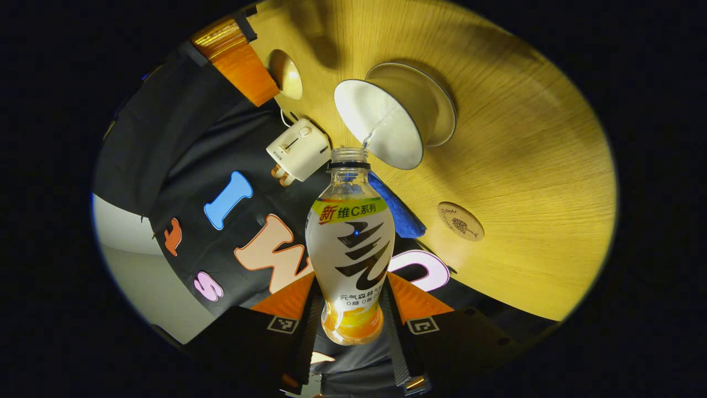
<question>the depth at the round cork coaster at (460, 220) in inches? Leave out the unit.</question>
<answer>9.6</answer>
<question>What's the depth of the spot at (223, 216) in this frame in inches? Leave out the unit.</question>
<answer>26.7</answer>
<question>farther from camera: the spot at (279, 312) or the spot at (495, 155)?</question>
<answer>spot at (495, 155)</answer>
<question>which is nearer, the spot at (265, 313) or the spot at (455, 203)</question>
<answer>spot at (265, 313)</answer>
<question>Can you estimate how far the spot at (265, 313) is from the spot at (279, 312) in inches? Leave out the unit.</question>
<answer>0.4</answer>
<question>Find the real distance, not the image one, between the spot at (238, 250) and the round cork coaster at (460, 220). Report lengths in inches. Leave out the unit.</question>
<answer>33.0</answer>
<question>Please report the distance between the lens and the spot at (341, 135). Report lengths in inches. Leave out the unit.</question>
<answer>14.8</answer>
